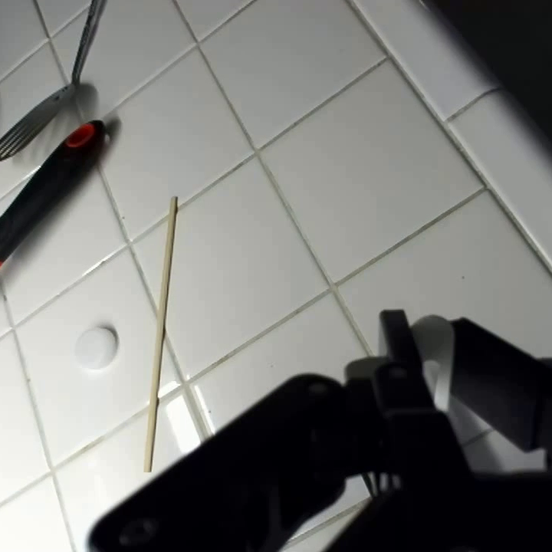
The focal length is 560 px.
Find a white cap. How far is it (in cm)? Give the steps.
Location: (96, 347)
Endpoints: (91, 328), (104, 367)
Size in the image = sqrt((104 - 91)^2 + (367 - 328)^2) = 41 px
Actual size ≈ 2.9 cm
Distance from the camera = focal length * actual size / size in the image = 560 * 2.9 / 41 = 39.6 cm
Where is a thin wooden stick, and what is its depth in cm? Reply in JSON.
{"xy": [161, 330], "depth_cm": 36.6}
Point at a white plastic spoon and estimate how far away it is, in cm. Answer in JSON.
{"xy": [437, 334], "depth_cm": 14.9}
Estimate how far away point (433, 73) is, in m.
0.340
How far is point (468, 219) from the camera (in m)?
0.311
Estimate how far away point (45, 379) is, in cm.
39.2
